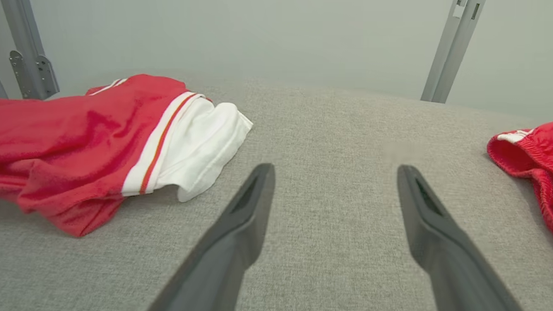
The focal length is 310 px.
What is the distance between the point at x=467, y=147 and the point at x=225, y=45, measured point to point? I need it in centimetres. About 62.0 centimetres
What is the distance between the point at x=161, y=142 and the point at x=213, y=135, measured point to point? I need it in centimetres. About 4.3 centimetres
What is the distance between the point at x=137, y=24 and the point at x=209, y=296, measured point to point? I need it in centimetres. About 85.7 centimetres
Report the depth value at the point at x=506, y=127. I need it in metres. About 0.400 metres
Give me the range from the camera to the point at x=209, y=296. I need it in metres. About 0.067 metres
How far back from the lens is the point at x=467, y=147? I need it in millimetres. About 336 millimetres
